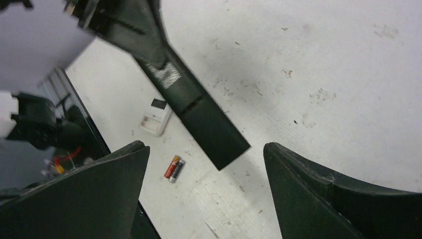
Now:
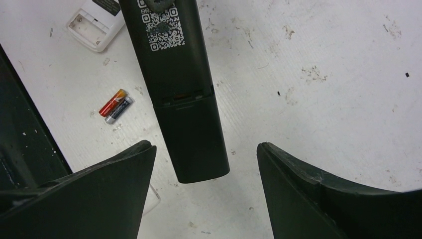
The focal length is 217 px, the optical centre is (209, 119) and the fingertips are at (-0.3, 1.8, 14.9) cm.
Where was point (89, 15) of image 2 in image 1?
[150, 114]
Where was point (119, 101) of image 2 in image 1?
[176, 164]
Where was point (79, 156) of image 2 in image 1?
[157, 212]
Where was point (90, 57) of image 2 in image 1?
[155, 140]
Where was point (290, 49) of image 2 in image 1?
[293, 84]
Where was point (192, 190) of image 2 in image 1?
[243, 225]
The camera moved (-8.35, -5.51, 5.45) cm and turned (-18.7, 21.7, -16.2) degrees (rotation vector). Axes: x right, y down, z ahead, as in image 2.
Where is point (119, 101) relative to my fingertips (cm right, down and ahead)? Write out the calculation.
Match in image 1: (176, 164)
Lens distortion: small
Without the rotation = (176, 164) rotated by (18.7, -21.7, 16.2) degrees = (80, 68)
Disparity in x = 80 - 119 = -39 px
Pixels from centre = 80 - 209 = -129 px
Depth = (focal length * move right - pixels from centre * move ahead) / disparity = (217 * (-8.35) - (-129) * 5.45) / (-39) = (-1811.95 - (-703.05)) / (-39) = -1108.9 / (-39) = 28.4 cm
Right of the camera = (x - centre x) * depth / focal length = (119 - 209) * 28.4 / 217 = -11.8 cm
Down from the camera = (y - centre y) * depth / focal length = (101 - 119) * 28.4 / 217 = -2.4 cm
Offset = (right, down, depth) - fingertips = (-11.8, -2.4, 28.4) - (-0.3, 1.8, 14.9) = (-11.5, -4.2, 13.5) cm
Is that point where the fingertips would close? no
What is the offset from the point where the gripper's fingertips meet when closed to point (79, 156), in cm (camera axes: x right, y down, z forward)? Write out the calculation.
Match in image 1: (157, 212)
Lens distortion: small
Without the rotation = (157, 212) rotated by (18.7, -21.7, 16.2) degrees = (47, 114)
Disparity in y = 114 - 156 = -42 px
Pixels from centre = 114 - 119 = -5 px
Depth = (focal length * move down - pixels from centre * move ahead) / disparity = (217 * (-5.51) - (-5) * 5.45) / (-42) = (-1195.67 - (-27.25)) / (-42) = -1168.42 / (-42) = 27.8 cm
Right of the camera ~ -16.8 cm
Down from the camera ~ 4.8 cm
Offset = (right, down, depth) - fingertips = (-16.8, 4.8, 27.8) - (-0.3, 1.8, 14.9) = (-16.5, 3.0, 12.9) cm
Is that point where the fingertips would close? no
